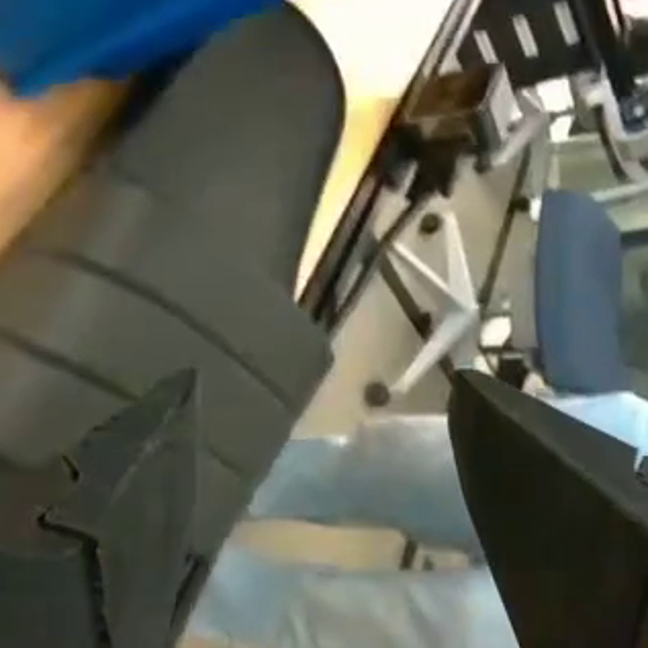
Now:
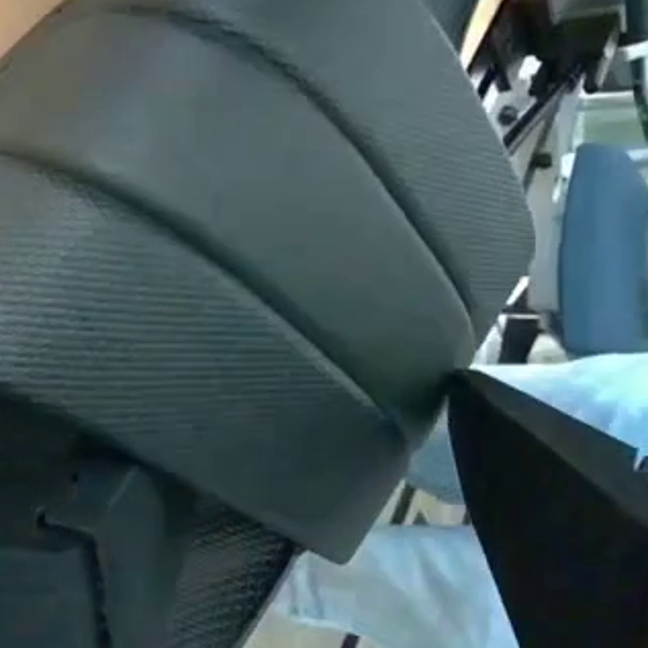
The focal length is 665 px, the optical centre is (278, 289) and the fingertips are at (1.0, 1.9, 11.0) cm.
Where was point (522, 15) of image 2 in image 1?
[402, 135]
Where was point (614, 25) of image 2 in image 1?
[467, 141]
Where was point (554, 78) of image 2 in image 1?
[419, 188]
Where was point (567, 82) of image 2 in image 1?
[430, 190]
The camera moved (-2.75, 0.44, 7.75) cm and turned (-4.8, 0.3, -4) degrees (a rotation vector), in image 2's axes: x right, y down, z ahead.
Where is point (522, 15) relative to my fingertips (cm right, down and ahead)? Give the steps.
Same point in image 1: (402, 135)
Lens distortion: small
Corrected for the turn = (402, 135) rotated by (4.8, -0.3, 4) degrees = (414, 84)
Parallax in x = 414 − 522 = -108 px
Pixels from centre = 414 − 278 = 136 px
Depth = (focal length × move right − pixels from centre × move ahead) ÷ parallax = (665 × (-2.75) − 136 × 7.75) ÷ (-108) = (-1828.75 − 1054) ÷ (-108) = -2882.75 ÷ (-108) = 26.7 cm
Right of the camera = (x − centre x) × depth ÷ focal length = (522 − 278) × 26.7 ÷ 665 = 9.8 cm
Down from the camera = (y − centre y) × depth ÷ focal length = (15 − 289) × 26.7 ÷ 665 = -11.0 cm
From the fingertips = (right, down, depth) − fingertips = (9.8, -11.0, 26.7) − (1.0, 1.9, 11.0) = (8.8, -12.9, 15.7) cm
Between the fingers? no
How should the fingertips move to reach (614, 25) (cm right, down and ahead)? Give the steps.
Same point in image 1: (467, 141)
Lens distortion: small
Corrected for the turn = (467, 141) rotated by (4.8, -0.3, 4) degrees = (479, 95)
Parallax in x = 479 − 614 = -135 px
Pixels from centre = 479 − 278 = 201 px
Depth = (focal length × move right − pixels from centre × move ahead) ÷ parallax = (665 × (-2.75) − 201 × 7.75) ÷ (-135) = (-1828.75 − 1557.75) ÷ (-135) = -3386.5 ÷ (-135) = 25.1 cm
Right of the camera ≈ 12.8 cm
Down from the camera ≈ -10.1 cm
From the fingertips = (right, down, depth) − fingertips = (12.8, -10.1, 25.1) − (1.0, 1.9, 11.0) = (11.8, -12.0, 14.1) cm
Between the fingers? no
